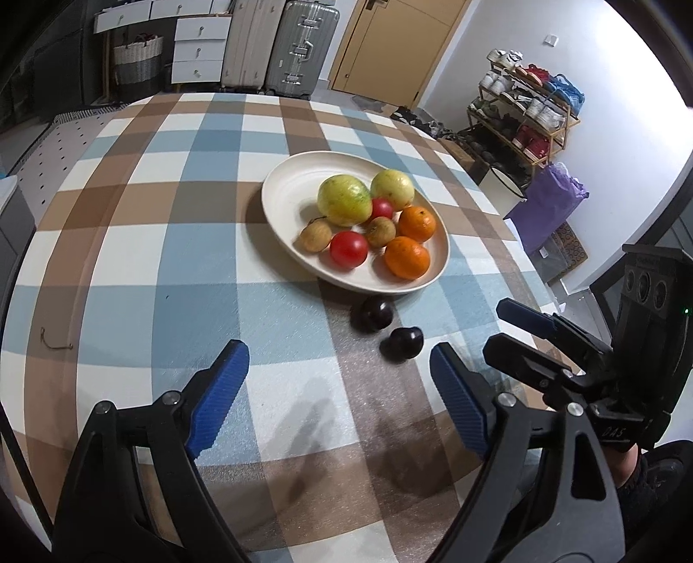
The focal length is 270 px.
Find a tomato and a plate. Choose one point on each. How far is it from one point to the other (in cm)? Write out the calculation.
Tomato: pixel (347, 247), depth ~ 27.8 cm
Plate: pixel (289, 188), depth ~ 34.4 cm
Offset in the image plane ~ 11.5 cm
Depth offset = 34.4 - 27.8 = 6.6 cm
Distance = sqrt(offset in the image plane**2 + depth offset**2) = sqrt(11.5**2 + 6.6**2) = 13.3 cm
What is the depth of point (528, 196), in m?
1.448
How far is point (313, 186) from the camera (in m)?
0.366
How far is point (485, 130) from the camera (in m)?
1.868
